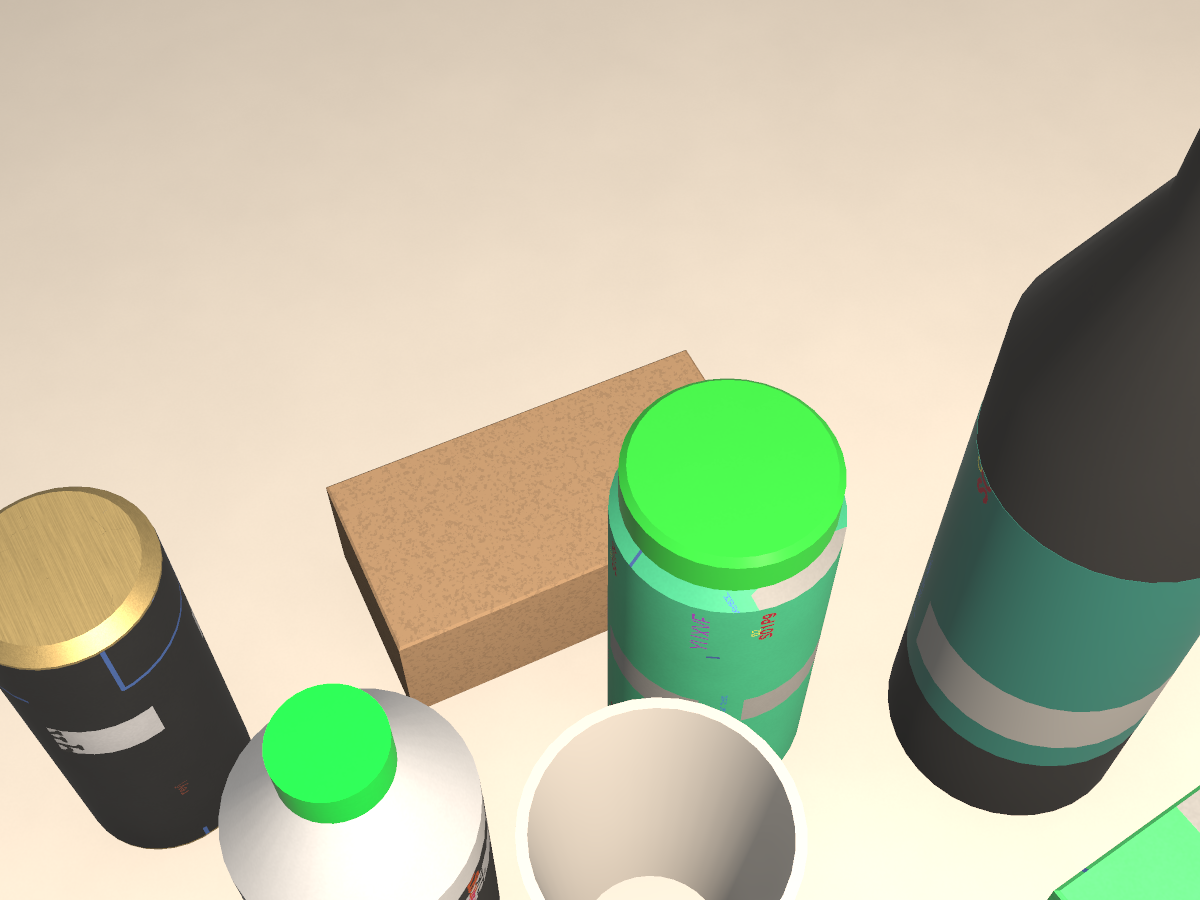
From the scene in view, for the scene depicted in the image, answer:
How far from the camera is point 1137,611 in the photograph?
38.2 centimetres

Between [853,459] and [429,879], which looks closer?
[429,879]

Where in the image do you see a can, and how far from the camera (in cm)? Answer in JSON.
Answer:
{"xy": [114, 666], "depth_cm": 39.1}

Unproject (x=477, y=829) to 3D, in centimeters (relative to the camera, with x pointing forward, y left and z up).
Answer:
(39.4, 3.1, -9.6)

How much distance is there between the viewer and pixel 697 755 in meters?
0.419

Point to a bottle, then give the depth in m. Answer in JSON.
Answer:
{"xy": [356, 804], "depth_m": 0.361}

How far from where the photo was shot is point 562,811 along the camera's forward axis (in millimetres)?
418

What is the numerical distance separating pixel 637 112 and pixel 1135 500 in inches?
14.85

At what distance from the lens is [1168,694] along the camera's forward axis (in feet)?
1.698

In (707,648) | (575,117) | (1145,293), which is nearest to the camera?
(1145,293)

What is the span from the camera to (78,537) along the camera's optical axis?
0.397 m

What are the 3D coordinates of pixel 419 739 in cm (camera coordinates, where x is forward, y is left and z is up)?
(39.2, 4.5, -7.3)

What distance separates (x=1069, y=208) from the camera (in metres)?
0.640

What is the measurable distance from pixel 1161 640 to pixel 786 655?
0.096m

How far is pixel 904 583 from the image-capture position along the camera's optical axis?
1.777 ft

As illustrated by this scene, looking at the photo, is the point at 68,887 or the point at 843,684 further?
the point at 843,684

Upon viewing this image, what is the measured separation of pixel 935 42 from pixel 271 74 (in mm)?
295

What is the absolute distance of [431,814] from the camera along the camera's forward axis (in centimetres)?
38.3

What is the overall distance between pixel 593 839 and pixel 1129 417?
20.0 cm
